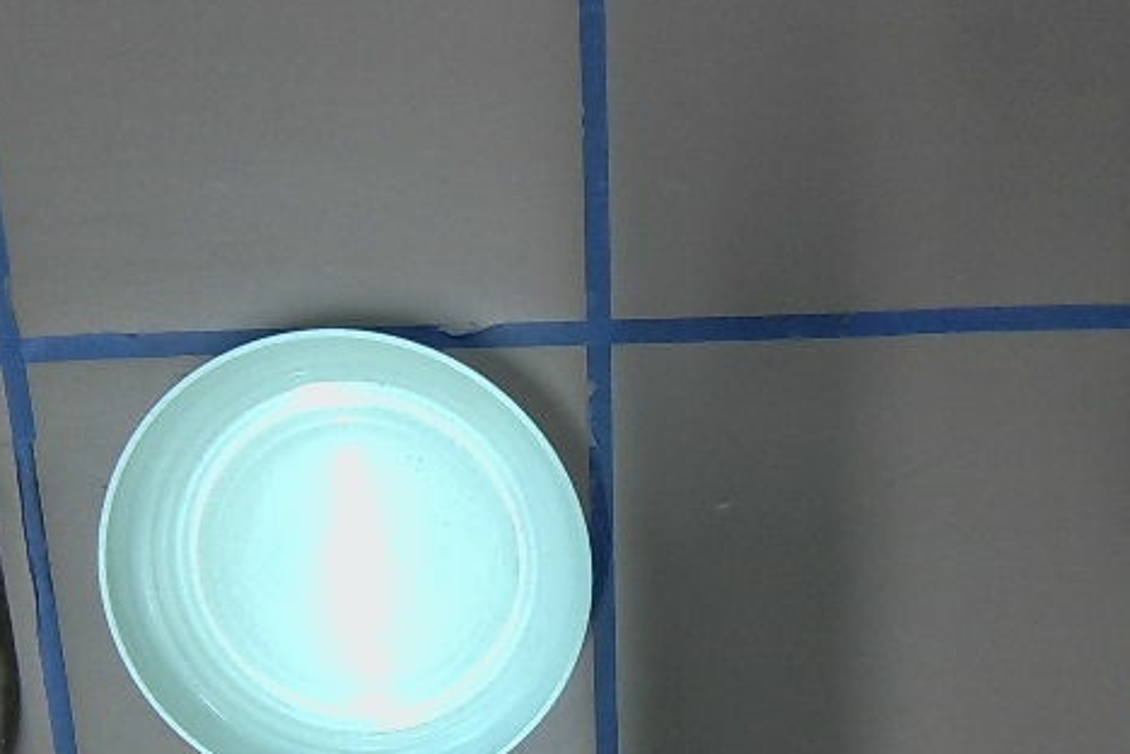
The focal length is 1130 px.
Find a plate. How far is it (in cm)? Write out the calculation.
Pixel: (346, 552)
Endpoints: (105, 509), (585, 619)
Size in pixels = sqrt((585 - 105)^2 + (619 - 509)^2) = 492 px
Physical size: about 19.6 cm
Depth = focal length * physical size / size in pixels = 1130 * 19.6 / 492 = 45.0 cm
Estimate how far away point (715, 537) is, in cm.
47.3
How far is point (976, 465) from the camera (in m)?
0.47
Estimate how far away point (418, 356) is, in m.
0.43
